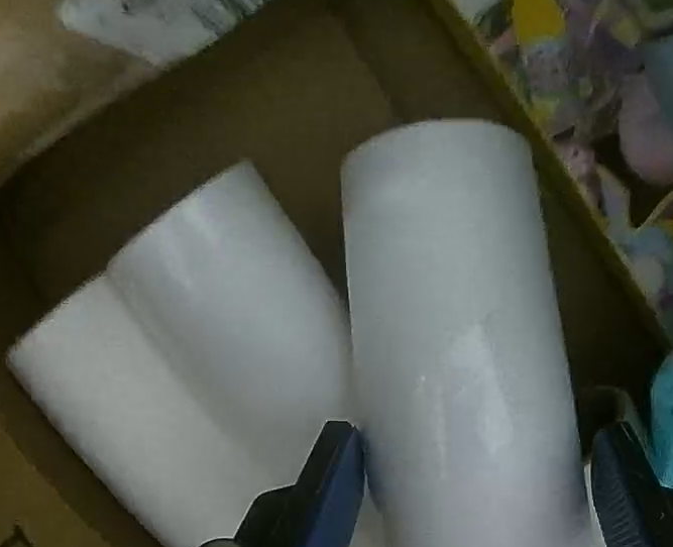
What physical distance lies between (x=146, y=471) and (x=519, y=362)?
0.308 ft

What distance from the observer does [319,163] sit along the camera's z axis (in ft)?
0.521

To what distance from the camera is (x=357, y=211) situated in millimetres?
126

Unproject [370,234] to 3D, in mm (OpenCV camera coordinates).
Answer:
(7, -8, 121)

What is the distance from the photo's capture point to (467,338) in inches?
4.31

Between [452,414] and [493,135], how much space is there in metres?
0.054

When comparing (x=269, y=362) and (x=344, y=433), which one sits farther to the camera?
(x=269, y=362)

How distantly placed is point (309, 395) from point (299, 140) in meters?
0.063

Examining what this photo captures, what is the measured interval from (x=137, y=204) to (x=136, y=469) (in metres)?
0.066

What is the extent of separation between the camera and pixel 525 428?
106 mm

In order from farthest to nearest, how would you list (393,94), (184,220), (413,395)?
(393,94) > (184,220) > (413,395)

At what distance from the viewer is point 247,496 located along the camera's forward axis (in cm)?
15.0

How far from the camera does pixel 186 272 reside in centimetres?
13.4

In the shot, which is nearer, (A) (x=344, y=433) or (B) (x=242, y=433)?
(A) (x=344, y=433)

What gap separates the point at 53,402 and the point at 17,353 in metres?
0.014

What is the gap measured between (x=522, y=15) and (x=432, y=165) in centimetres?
5.3

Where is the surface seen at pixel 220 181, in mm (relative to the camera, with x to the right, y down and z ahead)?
(-25, -19, 131)

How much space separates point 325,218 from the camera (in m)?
0.160

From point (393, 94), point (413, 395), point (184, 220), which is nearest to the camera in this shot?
point (413, 395)

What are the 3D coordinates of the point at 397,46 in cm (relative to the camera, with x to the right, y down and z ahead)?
(1.4, -5.8, 15.1)

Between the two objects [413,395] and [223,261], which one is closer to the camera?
[413,395]

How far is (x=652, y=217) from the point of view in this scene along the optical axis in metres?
0.145

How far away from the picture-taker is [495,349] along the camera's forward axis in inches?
4.28
